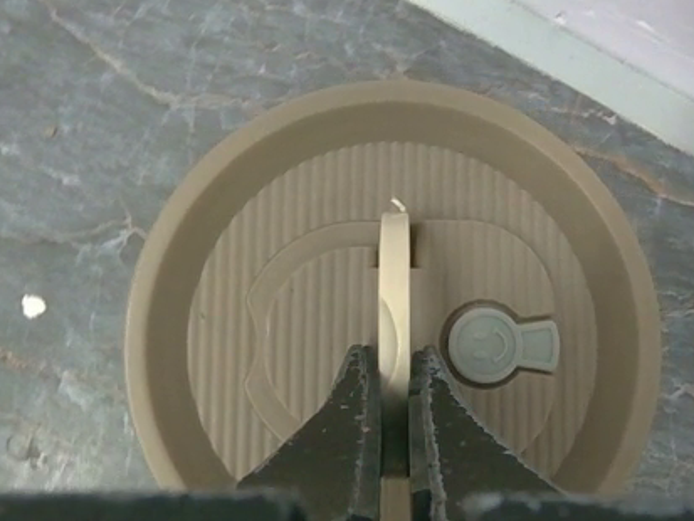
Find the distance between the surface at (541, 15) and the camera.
I'd say 25 cm.
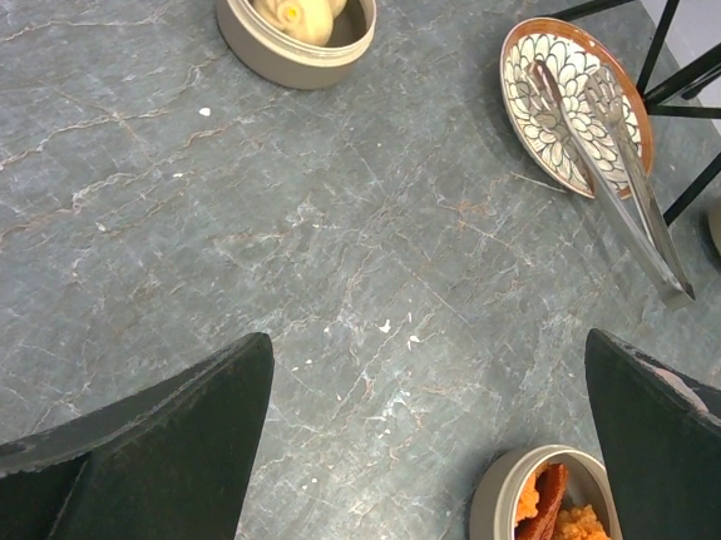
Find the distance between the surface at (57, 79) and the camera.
I'd say 37 cm.
